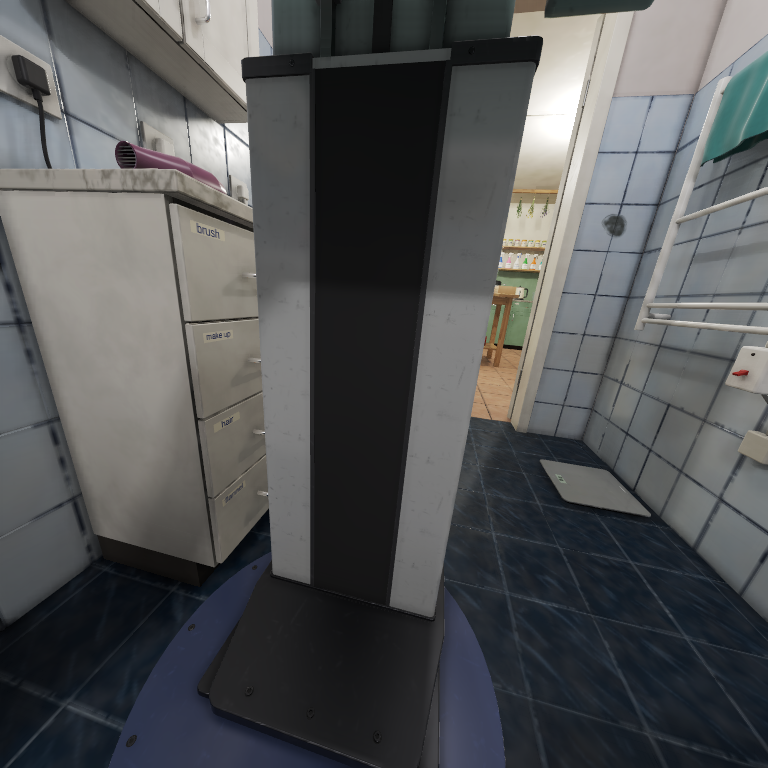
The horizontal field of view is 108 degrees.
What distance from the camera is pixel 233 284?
0.556 meters

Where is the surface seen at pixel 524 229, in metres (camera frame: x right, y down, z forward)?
(2.472, -2.718, 4.853)

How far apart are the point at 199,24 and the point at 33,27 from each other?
301 millimetres

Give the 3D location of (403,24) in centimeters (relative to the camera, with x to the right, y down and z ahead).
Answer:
(1.7, -31.2, 23.9)

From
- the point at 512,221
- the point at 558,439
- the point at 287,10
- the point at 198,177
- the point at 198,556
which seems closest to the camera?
the point at 287,10

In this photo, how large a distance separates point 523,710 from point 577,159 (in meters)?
1.962

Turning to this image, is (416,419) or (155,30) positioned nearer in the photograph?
(416,419)

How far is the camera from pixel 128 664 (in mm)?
526

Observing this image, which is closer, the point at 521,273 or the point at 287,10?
the point at 287,10

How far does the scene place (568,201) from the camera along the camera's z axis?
1347 millimetres

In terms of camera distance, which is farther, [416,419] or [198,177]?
[198,177]

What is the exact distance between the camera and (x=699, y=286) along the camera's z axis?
100.2 cm

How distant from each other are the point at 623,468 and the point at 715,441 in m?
0.432

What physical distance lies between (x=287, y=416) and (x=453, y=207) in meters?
0.301

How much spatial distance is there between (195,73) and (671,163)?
181.8 centimetres

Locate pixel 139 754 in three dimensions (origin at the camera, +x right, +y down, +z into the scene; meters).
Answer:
(-0.250, 0.379, 0.282)

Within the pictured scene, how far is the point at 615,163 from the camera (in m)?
1.247

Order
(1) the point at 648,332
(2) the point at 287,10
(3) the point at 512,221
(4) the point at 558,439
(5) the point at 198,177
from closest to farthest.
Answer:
(2) the point at 287,10 < (5) the point at 198,177 < (1) the point at 648,332 < (4) the point at 558,439 < (3) the point at 512,221

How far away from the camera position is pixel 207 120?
853 millimetres

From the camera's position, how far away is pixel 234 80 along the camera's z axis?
29.15 inches

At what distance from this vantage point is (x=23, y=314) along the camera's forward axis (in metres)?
0.530

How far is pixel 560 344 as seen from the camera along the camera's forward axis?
1495mm

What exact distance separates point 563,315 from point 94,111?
5.915 ft
